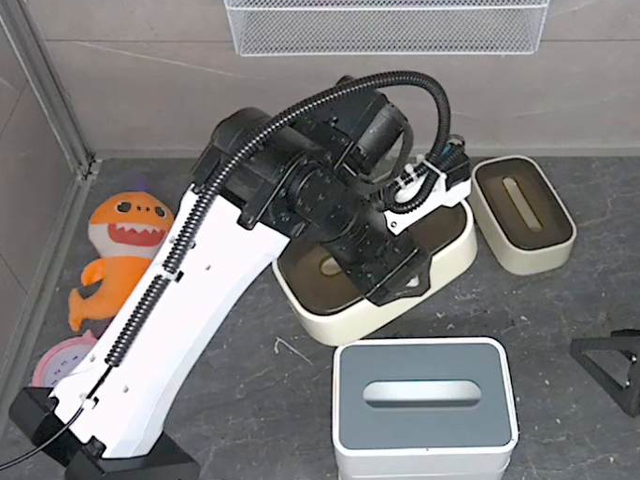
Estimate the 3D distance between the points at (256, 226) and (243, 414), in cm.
56.4
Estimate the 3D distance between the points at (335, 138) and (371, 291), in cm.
14.4
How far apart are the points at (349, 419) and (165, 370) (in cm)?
26.9
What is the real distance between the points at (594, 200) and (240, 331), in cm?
63.2
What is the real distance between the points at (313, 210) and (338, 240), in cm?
8.2
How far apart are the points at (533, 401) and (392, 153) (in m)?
0.535
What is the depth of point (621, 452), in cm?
89.1
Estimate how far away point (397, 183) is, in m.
0.575
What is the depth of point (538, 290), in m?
1.051
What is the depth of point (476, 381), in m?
0.699
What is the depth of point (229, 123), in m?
0.460
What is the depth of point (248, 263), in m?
0.451
